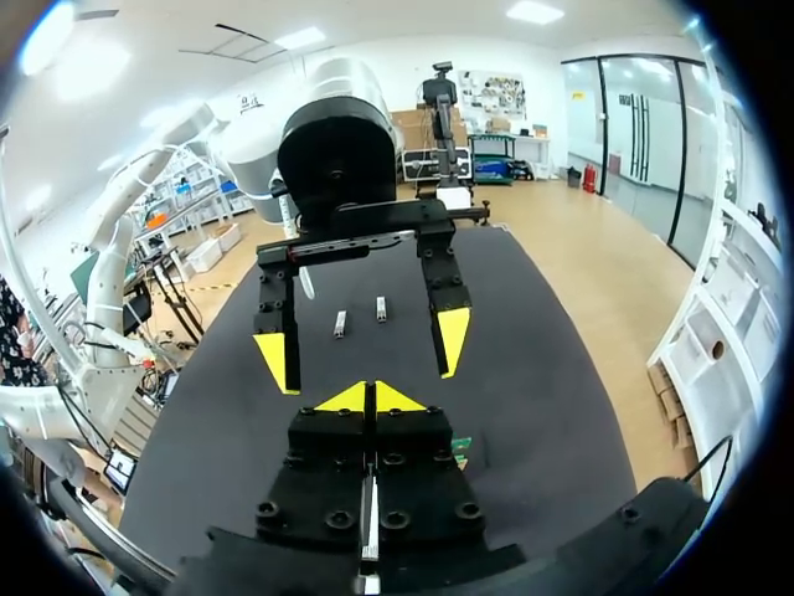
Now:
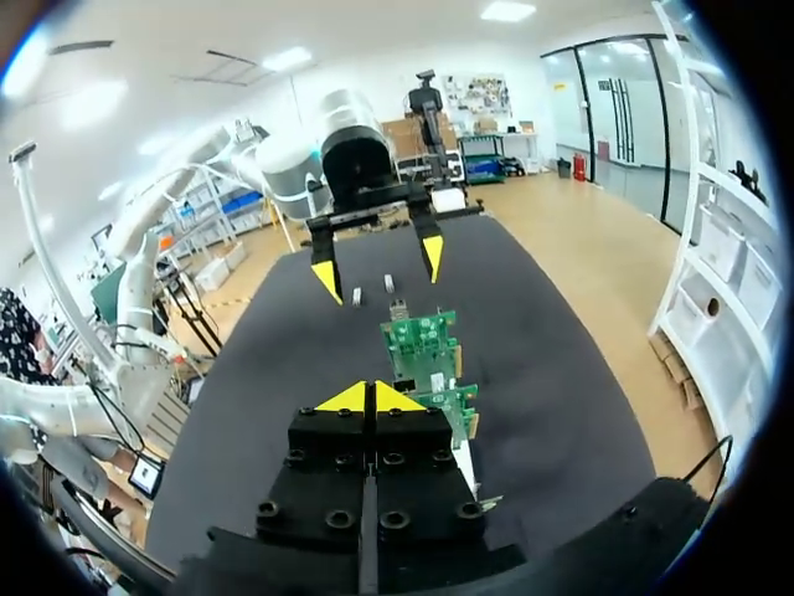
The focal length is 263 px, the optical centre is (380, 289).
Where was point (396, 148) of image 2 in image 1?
[404, 139]
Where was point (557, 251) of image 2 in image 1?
[562, 264]
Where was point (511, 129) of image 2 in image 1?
[524, 132]
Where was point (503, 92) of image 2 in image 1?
[519, 93]
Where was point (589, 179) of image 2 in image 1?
[599, 192]
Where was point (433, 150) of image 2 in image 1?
[442, 145]
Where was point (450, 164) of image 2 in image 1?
[459, 161]
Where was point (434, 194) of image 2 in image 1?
[440, 191]
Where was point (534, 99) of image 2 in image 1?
[550, 105]
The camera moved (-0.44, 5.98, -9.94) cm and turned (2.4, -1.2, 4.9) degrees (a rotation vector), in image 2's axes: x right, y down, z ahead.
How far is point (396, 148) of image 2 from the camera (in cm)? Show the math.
In image 1: (404, 139)
Lens distortion: too large to triangulate
Estimated depth ≈ 297.8 cm
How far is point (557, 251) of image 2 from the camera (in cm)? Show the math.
In image 1: (562, 264)
Lens distortion: too large to triangulate
Estimated depth ≈ 169.5 cm
